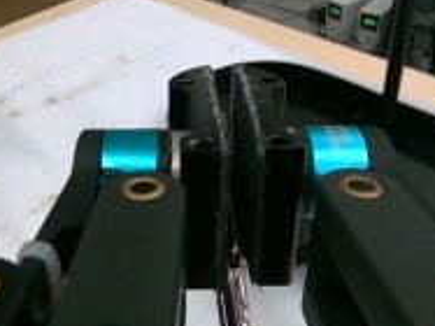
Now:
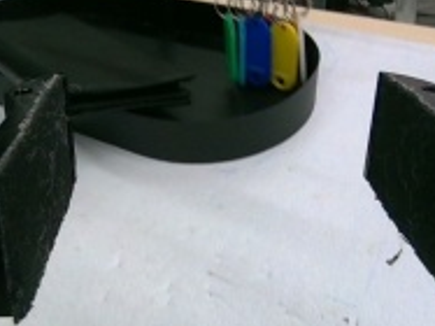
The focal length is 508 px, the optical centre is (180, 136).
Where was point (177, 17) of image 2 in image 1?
[396, 118]
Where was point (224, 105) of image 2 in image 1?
out of view
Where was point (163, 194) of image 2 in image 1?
out of view
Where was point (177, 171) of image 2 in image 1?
hidden
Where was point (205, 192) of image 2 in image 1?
out of view
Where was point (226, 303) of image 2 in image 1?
out of view
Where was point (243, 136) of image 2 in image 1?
out of view
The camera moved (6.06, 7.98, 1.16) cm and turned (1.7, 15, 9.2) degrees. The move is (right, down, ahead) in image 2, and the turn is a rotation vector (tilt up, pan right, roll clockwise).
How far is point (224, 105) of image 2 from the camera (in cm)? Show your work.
In image 1: out of view, so can't triangulate
Depth by eye ≈ 33.5 cm
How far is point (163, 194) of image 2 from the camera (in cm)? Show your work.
In image 1: out of view, so can't triangulate
Depth by eye ≈ 27.5 cm
